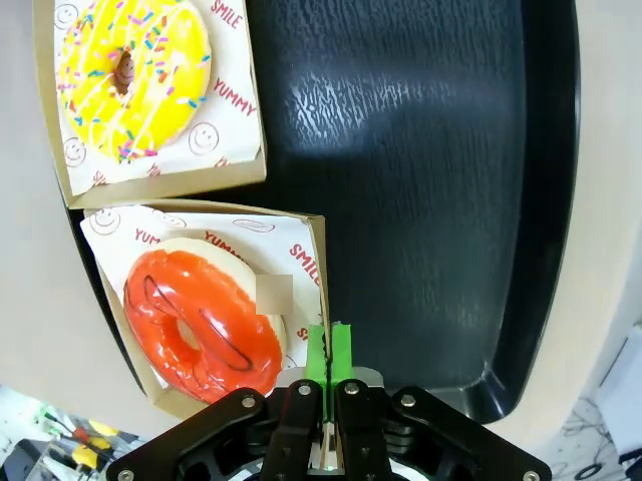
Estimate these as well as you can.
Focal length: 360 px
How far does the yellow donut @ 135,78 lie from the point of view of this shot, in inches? 5.4 inches
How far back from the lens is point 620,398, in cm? 116.2 centimeters
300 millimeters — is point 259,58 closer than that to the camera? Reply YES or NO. YES
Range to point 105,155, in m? 0.161 meters
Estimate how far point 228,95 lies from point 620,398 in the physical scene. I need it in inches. 74.8 inches
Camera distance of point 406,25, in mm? 147 millimeters
